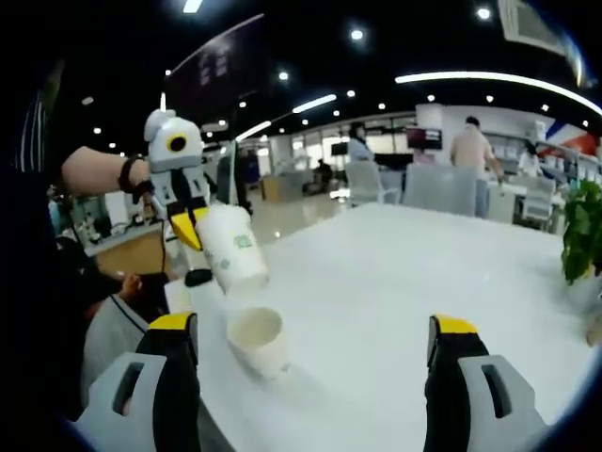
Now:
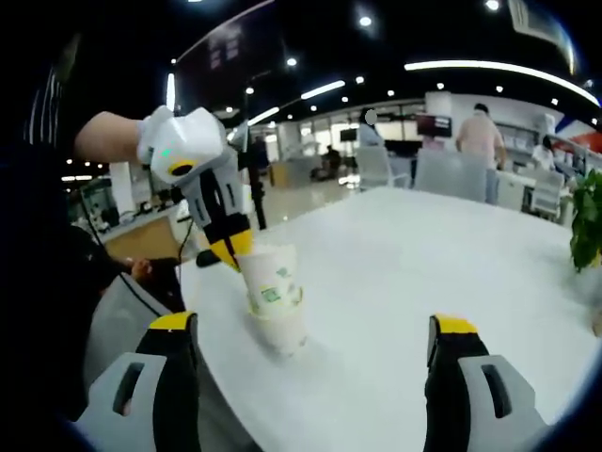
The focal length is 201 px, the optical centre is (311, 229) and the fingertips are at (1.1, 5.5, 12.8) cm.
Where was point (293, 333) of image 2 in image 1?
[275, 357]
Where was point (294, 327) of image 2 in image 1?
[276, 351]
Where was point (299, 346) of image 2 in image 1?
[282, 371]
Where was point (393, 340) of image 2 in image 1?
[381, 363]
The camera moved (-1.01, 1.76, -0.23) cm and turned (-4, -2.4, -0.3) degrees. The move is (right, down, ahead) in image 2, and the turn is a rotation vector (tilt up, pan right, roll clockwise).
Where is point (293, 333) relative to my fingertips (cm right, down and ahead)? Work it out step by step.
Match in image 1: (275, 357)
Lens distortion: too large to triangulate
Estimated depth ~ 21.8 cm
Right of the camera ~ -2.2 cm
Down from the camera ~ 12.6 cm
From the fingertips = (right, down, depth) - fingertips = (-2.2, 12.6, 21.8) - (1.1, 5.5, 12.8) = (-3.3, 7.1, 9.0) cm
Between the fingers? no
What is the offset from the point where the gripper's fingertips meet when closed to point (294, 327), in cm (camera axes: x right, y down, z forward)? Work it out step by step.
Match in image 1: (276, 351)
Lens distortion: too large to triangulate
Estimated depth ~ 21.6 cm
Right of the camera ~ -2.0 cm
Down from the camera ~ 11.5 cm
From the fingertips = (right, down, depth) - fingertips = (-2.0, 11.5, 21.6) - (1.1, 5.5, 12.8) = (-3.1, 6.0, 8.8) cm
Between the fingers? no
